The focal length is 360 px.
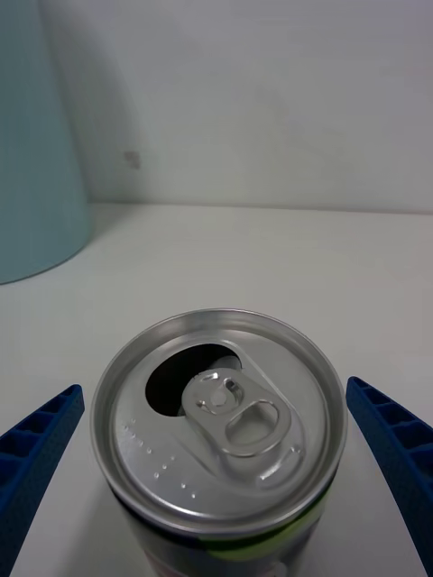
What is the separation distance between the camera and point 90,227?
0.343 m

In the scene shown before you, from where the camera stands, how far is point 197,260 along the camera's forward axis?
0.979ft

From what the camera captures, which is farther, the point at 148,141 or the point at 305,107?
the point at 148,141

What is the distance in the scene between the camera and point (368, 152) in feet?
1.062

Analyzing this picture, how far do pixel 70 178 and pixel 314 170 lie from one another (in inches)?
8.84

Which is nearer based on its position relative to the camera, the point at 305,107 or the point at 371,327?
the point at 371,327

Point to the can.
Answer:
[220,420]

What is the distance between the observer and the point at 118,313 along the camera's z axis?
0.249m

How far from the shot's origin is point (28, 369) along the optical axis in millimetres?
212

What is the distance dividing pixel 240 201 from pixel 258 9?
16.1 cm

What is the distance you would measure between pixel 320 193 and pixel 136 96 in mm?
200

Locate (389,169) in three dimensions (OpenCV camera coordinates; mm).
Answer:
(165, -114, 329)

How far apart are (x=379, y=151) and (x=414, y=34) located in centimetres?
8.7

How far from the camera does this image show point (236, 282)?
271mm

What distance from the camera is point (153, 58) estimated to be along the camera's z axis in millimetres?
308

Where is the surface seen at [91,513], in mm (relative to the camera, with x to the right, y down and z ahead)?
(-51, 93, 147)

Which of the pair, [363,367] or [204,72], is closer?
[363,367]

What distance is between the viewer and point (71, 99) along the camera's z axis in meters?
0.341
